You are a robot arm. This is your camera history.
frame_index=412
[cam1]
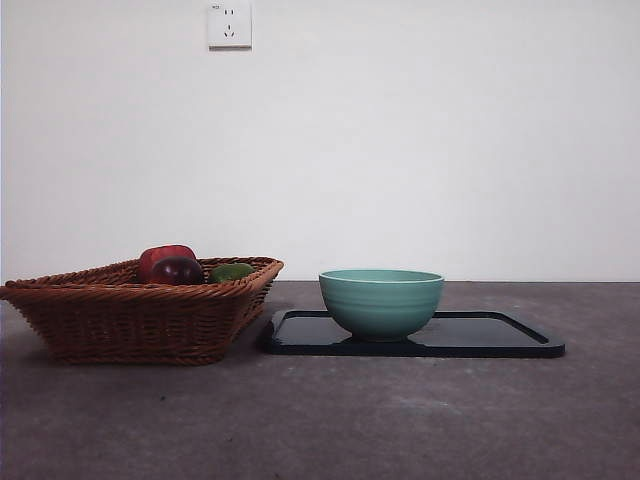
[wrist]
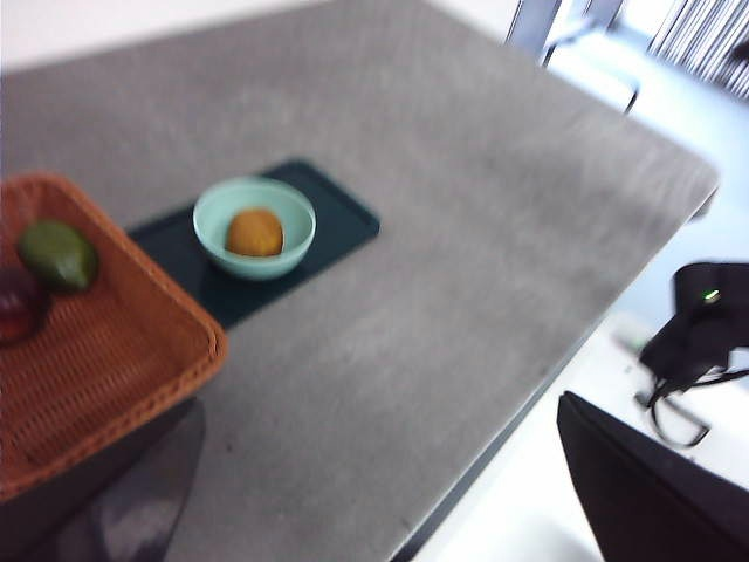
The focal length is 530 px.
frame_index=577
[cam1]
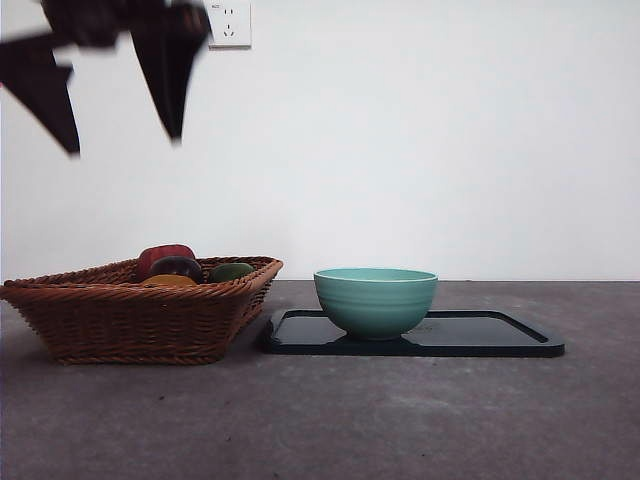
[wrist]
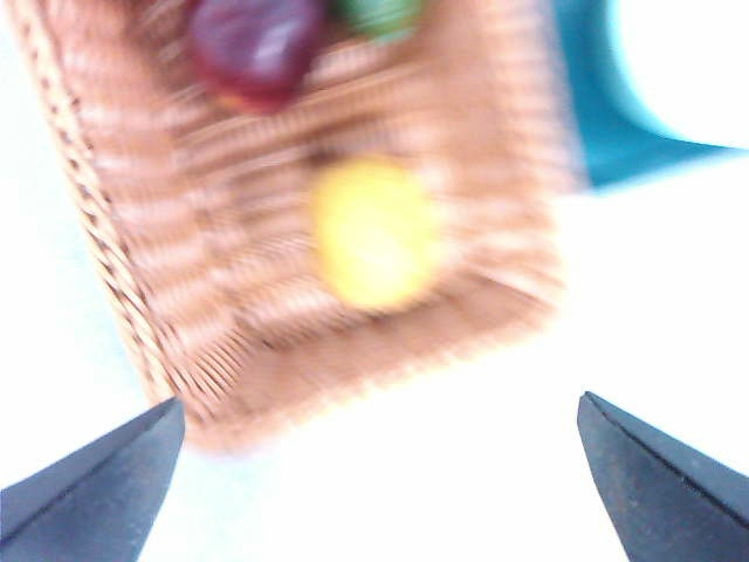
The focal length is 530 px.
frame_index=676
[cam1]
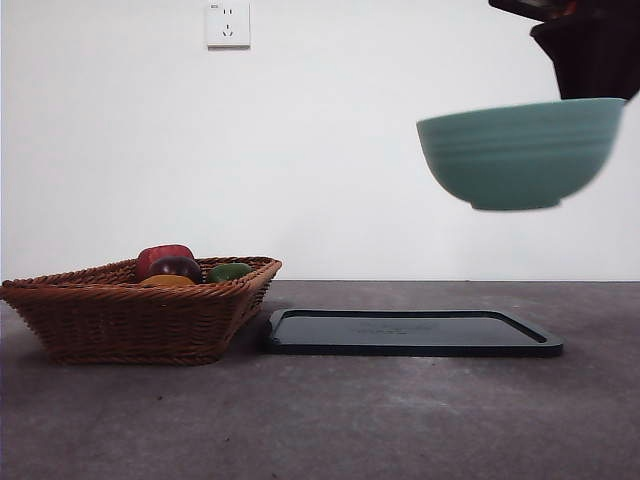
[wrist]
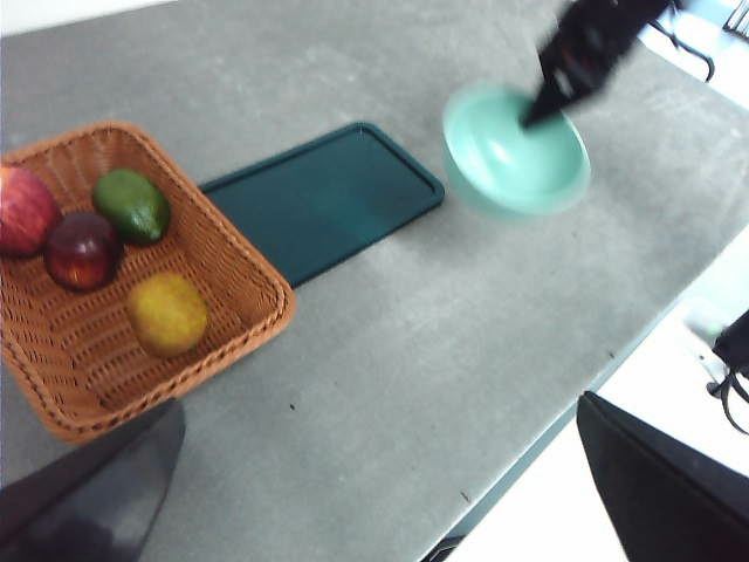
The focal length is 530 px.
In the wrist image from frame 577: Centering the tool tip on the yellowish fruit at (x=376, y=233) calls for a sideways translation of 4 millimeters left.
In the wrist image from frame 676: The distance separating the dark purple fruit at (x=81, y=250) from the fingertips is 399 millimeters.
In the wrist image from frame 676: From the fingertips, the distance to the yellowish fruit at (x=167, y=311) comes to 341 millimeters.
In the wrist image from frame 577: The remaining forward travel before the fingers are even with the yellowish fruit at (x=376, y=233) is 115 millimeters.
